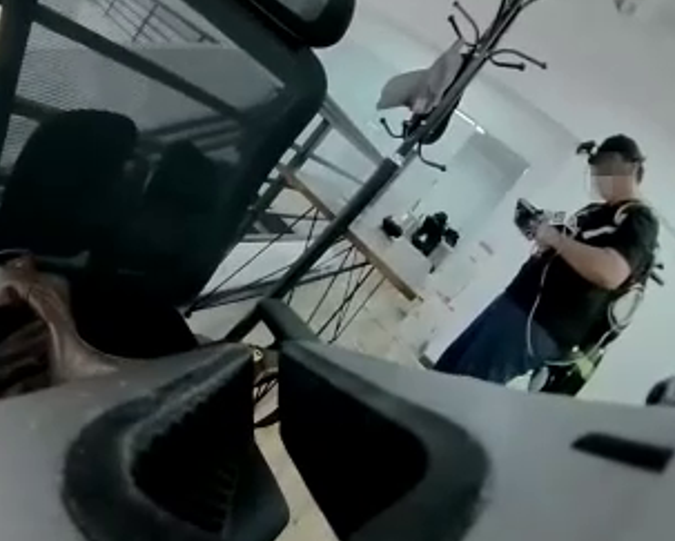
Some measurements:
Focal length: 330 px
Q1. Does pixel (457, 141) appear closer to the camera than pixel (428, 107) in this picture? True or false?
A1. False

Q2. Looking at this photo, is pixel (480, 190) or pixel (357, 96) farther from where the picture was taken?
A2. In this photo, of pixel (480, 190) and pixel (357, 96), the more distant one is pixel (480, 190).

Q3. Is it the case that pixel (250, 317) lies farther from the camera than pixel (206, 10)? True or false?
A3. True

